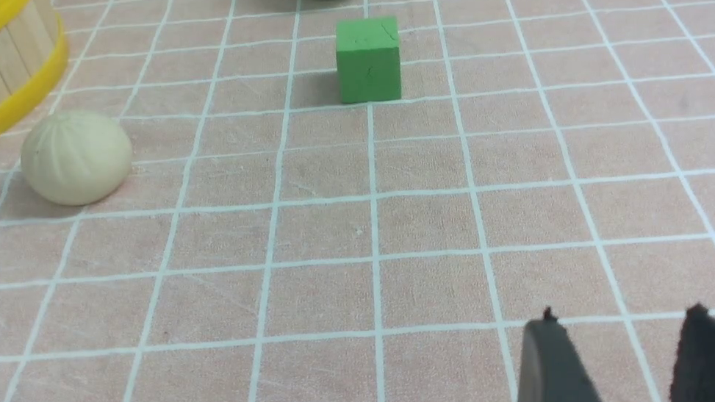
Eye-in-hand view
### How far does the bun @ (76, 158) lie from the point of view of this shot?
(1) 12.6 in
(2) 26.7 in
(1) 12.6 in

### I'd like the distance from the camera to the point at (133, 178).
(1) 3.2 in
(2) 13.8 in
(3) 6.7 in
(2) 13.8 in

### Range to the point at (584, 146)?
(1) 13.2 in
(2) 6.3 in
(1) 13.2 in

